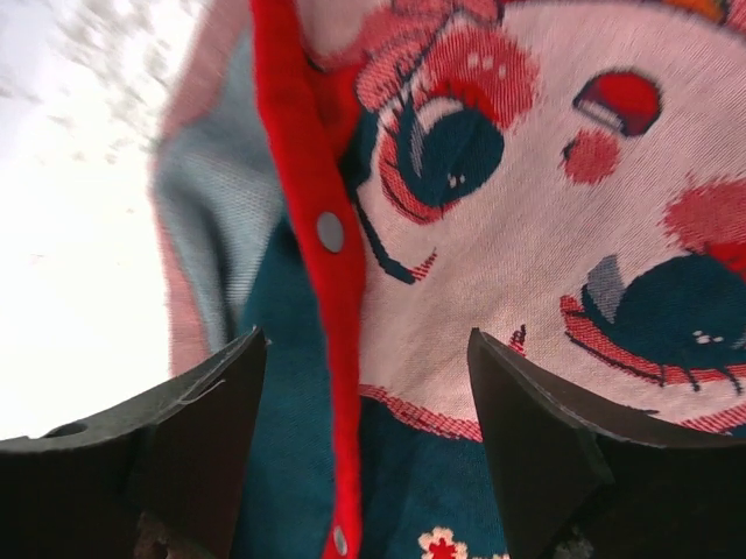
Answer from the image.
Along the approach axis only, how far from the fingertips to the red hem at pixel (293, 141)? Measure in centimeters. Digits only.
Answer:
6.2
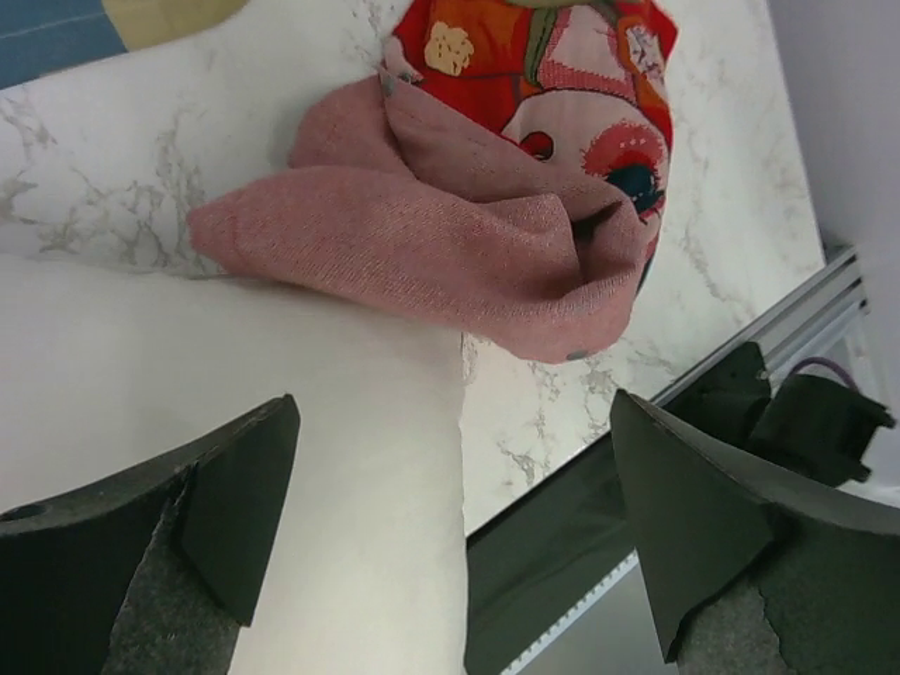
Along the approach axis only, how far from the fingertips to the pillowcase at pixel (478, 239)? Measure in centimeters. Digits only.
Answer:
10.9
